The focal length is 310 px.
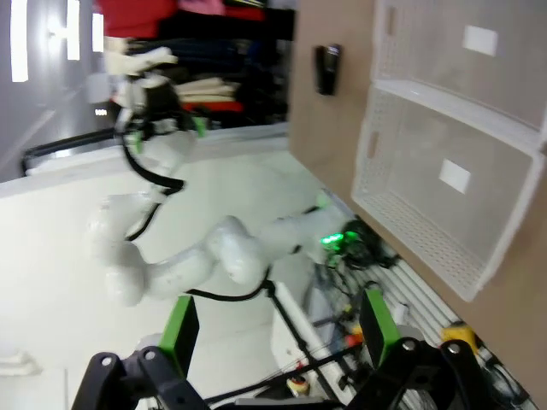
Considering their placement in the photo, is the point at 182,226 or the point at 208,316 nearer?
the point at 182,226

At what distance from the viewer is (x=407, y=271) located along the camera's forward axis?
0.72m

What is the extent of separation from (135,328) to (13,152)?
73.28 inches

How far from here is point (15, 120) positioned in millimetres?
1970

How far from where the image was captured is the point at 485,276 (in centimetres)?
31.4

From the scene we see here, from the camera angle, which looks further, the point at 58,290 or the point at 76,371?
the point at 76,371

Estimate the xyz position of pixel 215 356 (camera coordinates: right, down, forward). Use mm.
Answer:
(-552, 1317, 2560)

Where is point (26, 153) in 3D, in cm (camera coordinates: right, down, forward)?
(-166.9, -38.6, 156.4)

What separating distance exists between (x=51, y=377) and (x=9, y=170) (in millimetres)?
1878

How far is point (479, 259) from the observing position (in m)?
0.39

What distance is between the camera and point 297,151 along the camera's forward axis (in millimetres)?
876

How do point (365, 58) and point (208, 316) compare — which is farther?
point (208, 316)

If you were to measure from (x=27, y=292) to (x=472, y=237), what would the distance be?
2.46m

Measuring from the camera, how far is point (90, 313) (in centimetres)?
193.1

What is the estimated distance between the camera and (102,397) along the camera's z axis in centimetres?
7.1

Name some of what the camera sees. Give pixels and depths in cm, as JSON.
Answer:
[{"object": "stapler", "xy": [327, 68], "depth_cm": 61.6}]

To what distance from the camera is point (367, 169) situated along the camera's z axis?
0.52m

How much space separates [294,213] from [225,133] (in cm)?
71.3
